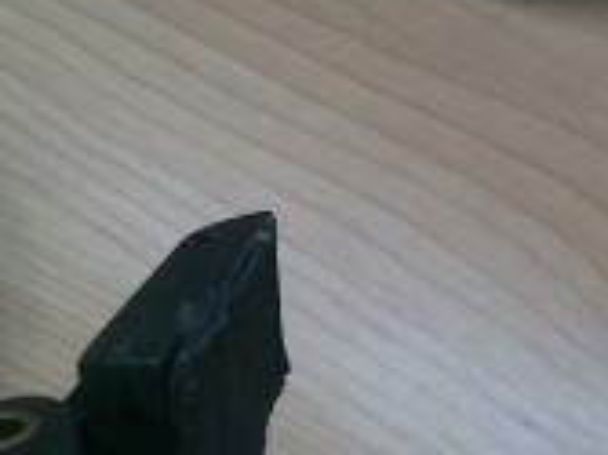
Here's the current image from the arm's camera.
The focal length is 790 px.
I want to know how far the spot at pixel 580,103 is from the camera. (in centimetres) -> roughly 18.4 cm
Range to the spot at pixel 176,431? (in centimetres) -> roughly 7.1 cm
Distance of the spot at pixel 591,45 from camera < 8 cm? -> no
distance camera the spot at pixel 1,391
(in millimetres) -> roughly 173 mm
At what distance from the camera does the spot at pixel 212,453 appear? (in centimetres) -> roughly 7.7 cm
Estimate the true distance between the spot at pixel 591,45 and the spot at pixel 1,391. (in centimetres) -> roughly 15.5 cm
